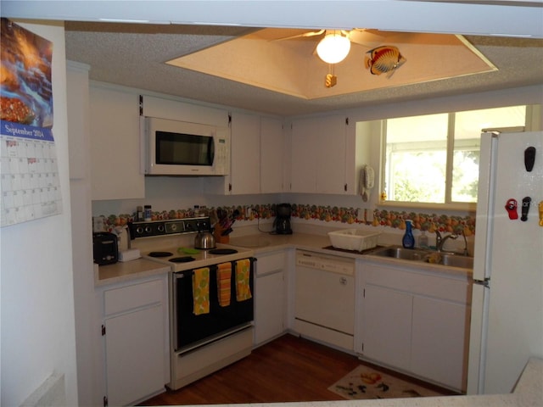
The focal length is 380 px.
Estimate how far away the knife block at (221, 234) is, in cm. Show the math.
Opposite edges: (218, 223), (218, 243)
Physical span: about 17.8 cm
Apparent span = 243 - 223 = 20 px
Distance = focal length * physical span / apparent span = 380 * 17.8 / 20 = 338.2 cm
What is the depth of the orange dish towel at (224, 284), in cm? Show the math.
Opposite edges: (224, 262), (224, 307)
Physical span: about 33.1 cm
Apparent span = 307 - 262 = 45 px
Distance = focal length * physical span / apparent span = 380 * 33.1 / 45 = 279.5 cm
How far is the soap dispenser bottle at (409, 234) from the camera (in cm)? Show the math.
Opposite edges: (408, 219), (408, 248)
Physical span: about 25.0 cm
Apparent span = 248 - 219 = 29 px
Distance = focal length * physical span / apparent span = 380 * 25.0 / 29 = 327.6 cm
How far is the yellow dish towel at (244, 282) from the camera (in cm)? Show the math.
Opposite edges: (242, 259), (243, 301)
Physical span: about 32.5 cm
Apparent span = sqrt((243 - 242)^2 + (301 - 259)^2) = 42 px
Distance = focal length * physical span / apparent span = 380 * 32.5 / 42 = 294.0 cm
